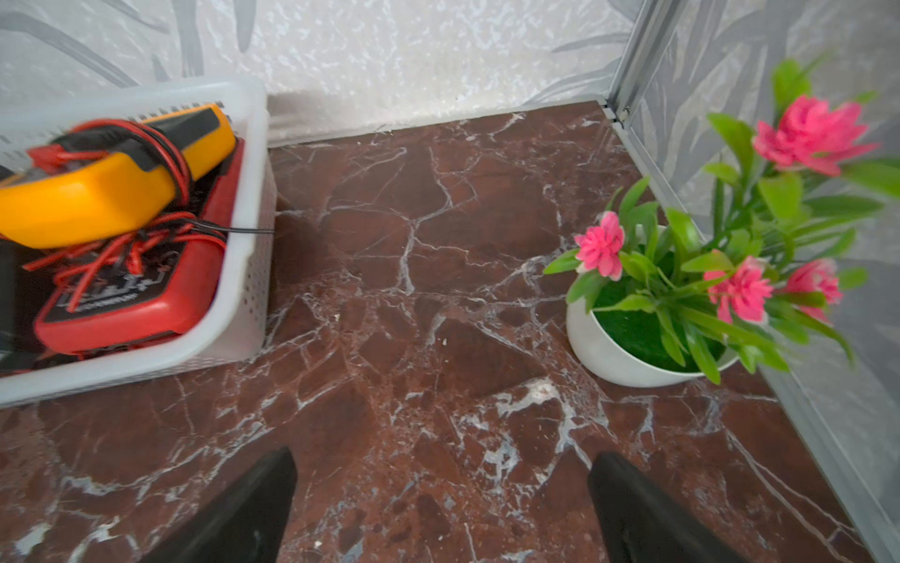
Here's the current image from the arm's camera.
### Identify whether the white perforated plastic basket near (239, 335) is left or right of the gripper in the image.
left

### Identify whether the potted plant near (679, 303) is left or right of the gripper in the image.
right

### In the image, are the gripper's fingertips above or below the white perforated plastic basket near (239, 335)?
The gripper's fingertips appear below the white perforated plastic basket near (239, 335) in the image.

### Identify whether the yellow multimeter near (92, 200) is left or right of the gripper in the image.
left

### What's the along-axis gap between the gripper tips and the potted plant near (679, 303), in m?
Approximately 0.077 meters.

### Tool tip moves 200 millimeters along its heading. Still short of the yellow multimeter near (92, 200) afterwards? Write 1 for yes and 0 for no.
0

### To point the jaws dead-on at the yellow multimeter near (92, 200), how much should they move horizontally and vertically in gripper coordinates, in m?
To line the gripper up with the yellow multimeter near (92, 200) in its own frame, it should move 0.167 meters left and 0.054 meters up.

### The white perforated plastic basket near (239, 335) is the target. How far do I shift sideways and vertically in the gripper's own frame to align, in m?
The gripper should go 0.146 meters left and 0.046 meters down.

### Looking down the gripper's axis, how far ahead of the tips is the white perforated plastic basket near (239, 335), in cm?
Around 12.6 centimeters forward.

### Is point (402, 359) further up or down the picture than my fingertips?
Point (402, 359) is further up in the picture.

